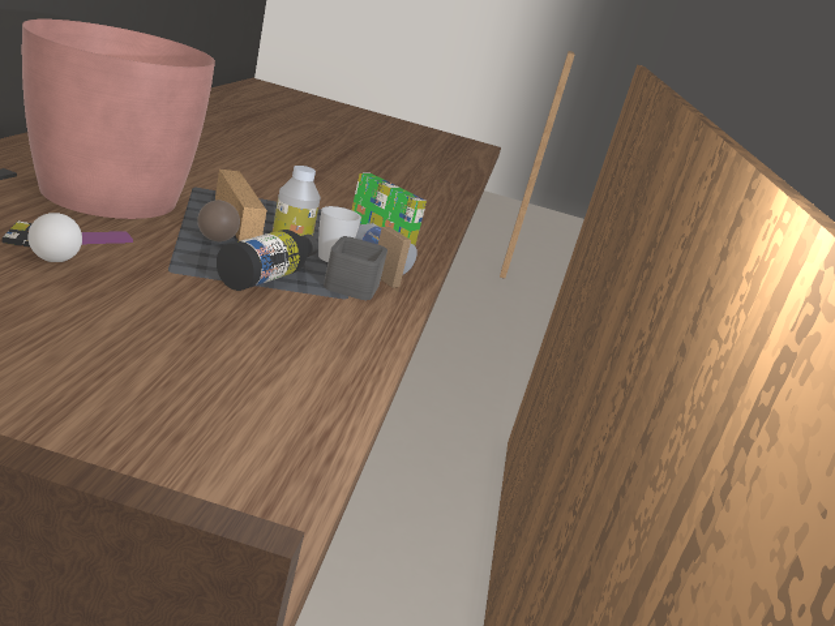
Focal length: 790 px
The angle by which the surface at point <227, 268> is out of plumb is 0 deg.
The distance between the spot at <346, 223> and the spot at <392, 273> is 9 cm.
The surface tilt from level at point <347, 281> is 90 deg.
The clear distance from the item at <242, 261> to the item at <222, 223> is 6 cm.
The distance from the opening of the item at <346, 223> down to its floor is 6 cm.
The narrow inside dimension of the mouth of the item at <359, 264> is 5 cm.
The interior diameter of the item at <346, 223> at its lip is 5 cm.
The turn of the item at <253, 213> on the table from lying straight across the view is 66 deg.
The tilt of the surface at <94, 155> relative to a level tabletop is 81 deg.
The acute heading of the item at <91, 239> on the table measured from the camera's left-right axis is 40 deg.
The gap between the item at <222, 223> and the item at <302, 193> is 5 cm.
